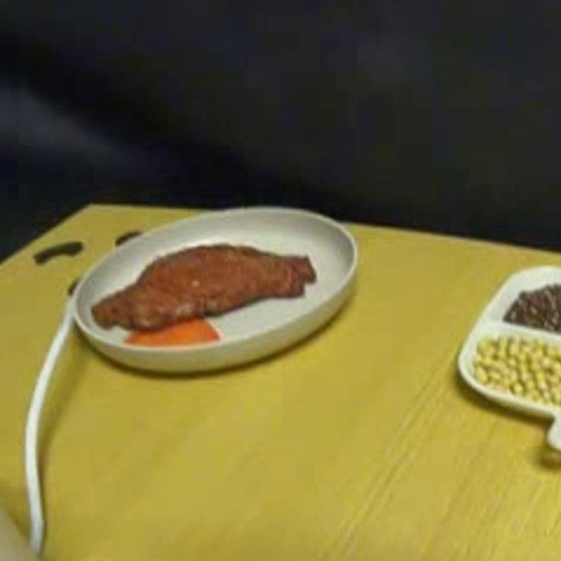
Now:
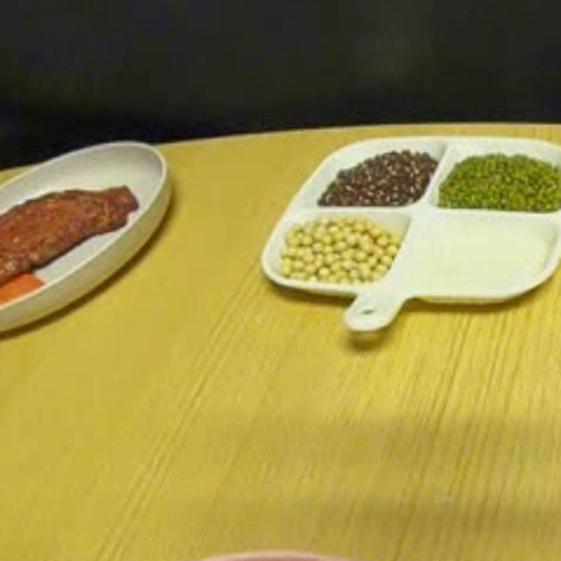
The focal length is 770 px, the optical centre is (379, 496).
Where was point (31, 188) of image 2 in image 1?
[205, 234]
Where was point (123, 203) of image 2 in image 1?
[303, 272]
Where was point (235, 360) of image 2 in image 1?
[425, 452]
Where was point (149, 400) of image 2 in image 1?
[336, 473]
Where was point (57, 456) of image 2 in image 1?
[235, 510]
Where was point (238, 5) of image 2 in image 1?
[445, 106]
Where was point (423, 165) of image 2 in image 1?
out of view
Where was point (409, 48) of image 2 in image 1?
out of view
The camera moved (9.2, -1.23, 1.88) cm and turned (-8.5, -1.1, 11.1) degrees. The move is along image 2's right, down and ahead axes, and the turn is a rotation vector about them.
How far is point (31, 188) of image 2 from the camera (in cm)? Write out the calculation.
Match in image 1: (205, 234)
Lens distortion: too large to triangulate
Depth ≈ 52.5 cm
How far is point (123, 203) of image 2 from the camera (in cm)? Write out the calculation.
Match in image 1: (303, 272)
Lens distortion: too large to triangulate
Depth ≈ 48.2 cm
